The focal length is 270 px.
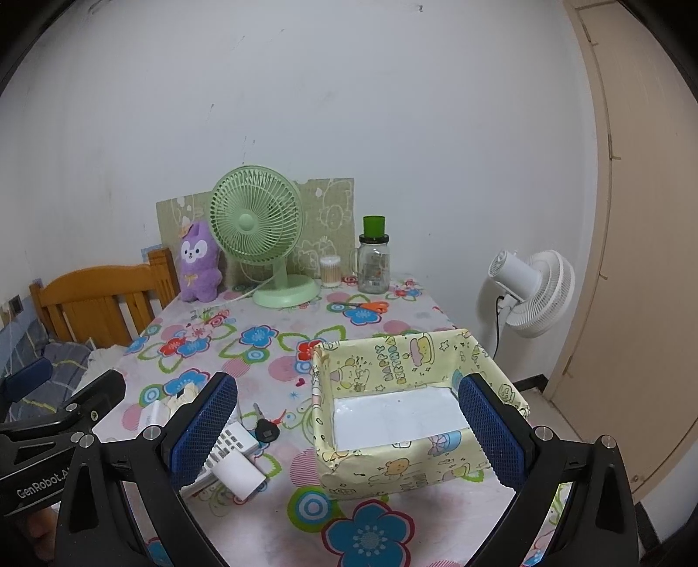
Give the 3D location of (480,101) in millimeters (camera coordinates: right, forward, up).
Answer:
(413, 586, 611)

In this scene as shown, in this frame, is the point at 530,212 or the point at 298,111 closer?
the point at 298,111

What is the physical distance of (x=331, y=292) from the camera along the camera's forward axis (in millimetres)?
689

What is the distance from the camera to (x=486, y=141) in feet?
2.13

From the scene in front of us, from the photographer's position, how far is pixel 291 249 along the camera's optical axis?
1.823ft

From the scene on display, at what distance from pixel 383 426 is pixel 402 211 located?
606mm

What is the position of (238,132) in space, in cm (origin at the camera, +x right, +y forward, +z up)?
(-29.6, 58.7, 45.4)

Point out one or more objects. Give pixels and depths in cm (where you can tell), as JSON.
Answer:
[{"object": "remote", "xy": [227, 449]}, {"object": "white floor fan", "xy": [532, 288], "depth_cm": 65.6}, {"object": "yellow cartoon-print box", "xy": [415, 362], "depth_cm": 33.3}]

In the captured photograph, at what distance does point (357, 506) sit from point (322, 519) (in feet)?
0.12

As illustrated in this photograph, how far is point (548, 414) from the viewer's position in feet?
3.35

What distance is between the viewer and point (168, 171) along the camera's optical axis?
0.60 m

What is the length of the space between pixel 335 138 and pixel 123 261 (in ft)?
2.61

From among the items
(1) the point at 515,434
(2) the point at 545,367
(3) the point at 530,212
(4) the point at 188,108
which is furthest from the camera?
(2) the point at 545,367

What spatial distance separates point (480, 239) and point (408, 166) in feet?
1.11

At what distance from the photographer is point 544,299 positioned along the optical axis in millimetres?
608

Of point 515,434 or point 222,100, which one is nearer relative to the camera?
point 515,434

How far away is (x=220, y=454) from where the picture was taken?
241mm

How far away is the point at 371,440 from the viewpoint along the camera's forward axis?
0.28 metres
